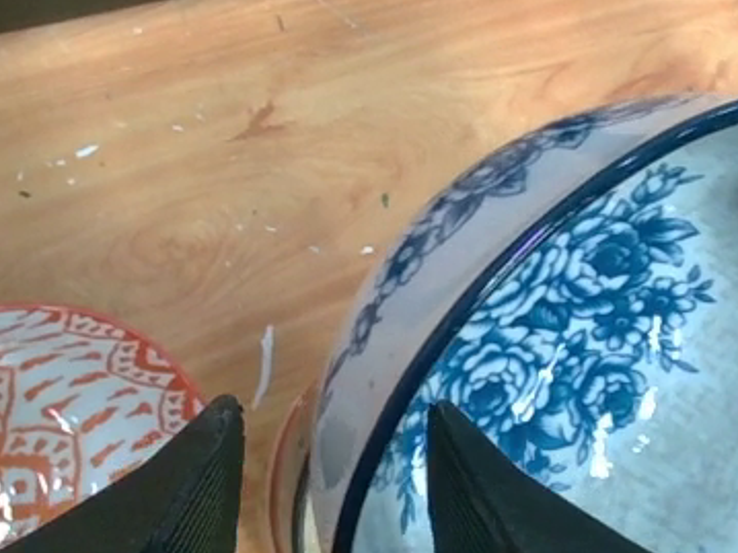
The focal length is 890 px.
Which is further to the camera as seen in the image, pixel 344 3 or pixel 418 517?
pixel 344 3

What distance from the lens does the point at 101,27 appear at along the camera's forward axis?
0.337 metres

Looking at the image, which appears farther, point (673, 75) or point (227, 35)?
point (673, 75)

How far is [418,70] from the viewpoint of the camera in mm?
419

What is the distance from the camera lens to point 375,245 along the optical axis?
0.391 metres

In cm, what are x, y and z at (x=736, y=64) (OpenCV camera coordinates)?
(22.6, -13.0, 55.8)

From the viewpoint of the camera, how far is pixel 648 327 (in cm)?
17.3

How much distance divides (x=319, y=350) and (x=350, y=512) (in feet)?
0.845

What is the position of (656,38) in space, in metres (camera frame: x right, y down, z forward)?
(0.164, -0.136, 0.519)

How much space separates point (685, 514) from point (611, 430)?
2.2 cm

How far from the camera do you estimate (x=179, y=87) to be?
35.1cm

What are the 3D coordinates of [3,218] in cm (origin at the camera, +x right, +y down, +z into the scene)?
(-12.8, -2.0, 30.6)

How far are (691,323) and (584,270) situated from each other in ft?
0.086

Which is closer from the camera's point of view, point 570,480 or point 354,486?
point 354,486

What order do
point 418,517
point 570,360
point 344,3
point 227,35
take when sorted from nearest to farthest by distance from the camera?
point 418,517
point 570,360
point 227,35
point 344,3

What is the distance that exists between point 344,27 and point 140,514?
0.336 m

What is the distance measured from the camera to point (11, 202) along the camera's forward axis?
309mm

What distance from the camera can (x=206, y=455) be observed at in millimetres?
114

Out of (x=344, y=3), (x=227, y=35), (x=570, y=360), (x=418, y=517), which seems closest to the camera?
(x=418, y=517)

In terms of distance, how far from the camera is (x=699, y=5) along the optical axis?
54.7 cm

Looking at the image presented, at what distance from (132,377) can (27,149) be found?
11.3cm

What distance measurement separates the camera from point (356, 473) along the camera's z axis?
0.109 metres
